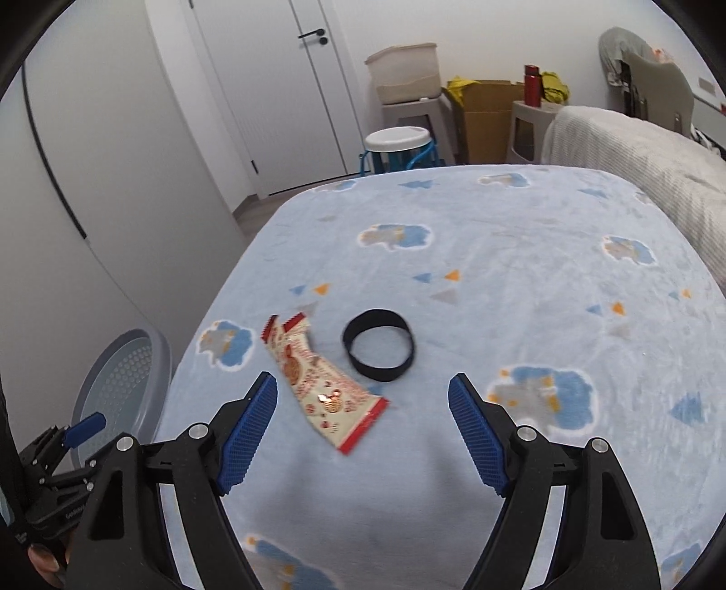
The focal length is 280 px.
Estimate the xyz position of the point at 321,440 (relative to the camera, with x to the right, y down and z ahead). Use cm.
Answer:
(-3.0, 9.6, 17.9)

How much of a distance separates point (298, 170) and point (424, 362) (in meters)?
1.868

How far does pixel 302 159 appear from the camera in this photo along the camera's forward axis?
1.657 metres

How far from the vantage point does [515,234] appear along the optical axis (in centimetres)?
27.7

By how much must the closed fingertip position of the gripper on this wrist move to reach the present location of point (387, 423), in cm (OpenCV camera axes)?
(1.5, 4.5, 4.9)

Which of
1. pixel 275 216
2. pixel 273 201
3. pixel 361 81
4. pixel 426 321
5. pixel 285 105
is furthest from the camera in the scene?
pixel 273 201

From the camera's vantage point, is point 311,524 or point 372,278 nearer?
point 311,524

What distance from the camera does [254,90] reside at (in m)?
1.276

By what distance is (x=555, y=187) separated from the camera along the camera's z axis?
1.081 feet

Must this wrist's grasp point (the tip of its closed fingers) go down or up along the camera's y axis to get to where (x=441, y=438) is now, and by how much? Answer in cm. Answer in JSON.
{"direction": "down", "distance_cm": 5.0}

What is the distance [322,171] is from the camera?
171.8 centimetres

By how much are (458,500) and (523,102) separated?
131.9cm

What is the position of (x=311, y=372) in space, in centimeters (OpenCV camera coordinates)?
(-3.6, 4.8, 18.9)

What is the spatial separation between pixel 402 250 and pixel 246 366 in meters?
0.203

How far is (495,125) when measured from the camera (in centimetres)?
102.3

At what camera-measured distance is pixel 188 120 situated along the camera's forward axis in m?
1.161

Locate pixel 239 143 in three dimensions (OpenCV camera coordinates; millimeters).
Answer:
(-862, -1122, 1569)

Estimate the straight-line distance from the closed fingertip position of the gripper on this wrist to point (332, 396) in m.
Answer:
0.064

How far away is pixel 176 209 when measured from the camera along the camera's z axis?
0.673 m

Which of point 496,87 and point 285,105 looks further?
point 285,105

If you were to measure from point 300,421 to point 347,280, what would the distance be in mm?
152

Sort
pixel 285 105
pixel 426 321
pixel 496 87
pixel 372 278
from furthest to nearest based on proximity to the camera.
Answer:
pixel 285 105 → pixel 496 87 → pixel 372 278 → pixel 426 321

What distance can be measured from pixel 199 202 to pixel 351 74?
116.3 cm

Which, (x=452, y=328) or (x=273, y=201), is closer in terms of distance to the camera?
(x=452, y=328)

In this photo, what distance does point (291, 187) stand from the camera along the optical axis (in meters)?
1.831

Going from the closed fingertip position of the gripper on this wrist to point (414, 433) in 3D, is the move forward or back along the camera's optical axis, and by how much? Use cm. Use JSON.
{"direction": "forward", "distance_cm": 3.9}

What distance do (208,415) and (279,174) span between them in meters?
1.908
